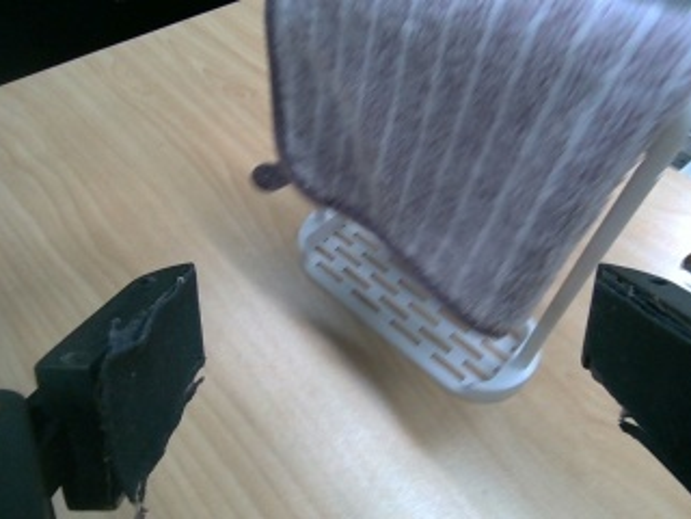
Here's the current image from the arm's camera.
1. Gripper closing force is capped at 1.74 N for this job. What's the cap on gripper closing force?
The closing force is capped at 1.74 N.
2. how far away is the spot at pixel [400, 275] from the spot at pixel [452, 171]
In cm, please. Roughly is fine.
14 centimeters
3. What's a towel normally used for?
It's used for drying or wiping things.
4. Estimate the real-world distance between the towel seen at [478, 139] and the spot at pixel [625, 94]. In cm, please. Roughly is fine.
4 centimeters
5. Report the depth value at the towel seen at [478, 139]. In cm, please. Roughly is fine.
16 centimeters
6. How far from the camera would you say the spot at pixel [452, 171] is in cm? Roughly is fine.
17 centimeters
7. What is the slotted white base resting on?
A light wood-grain surface
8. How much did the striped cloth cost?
Can't tell from the photo
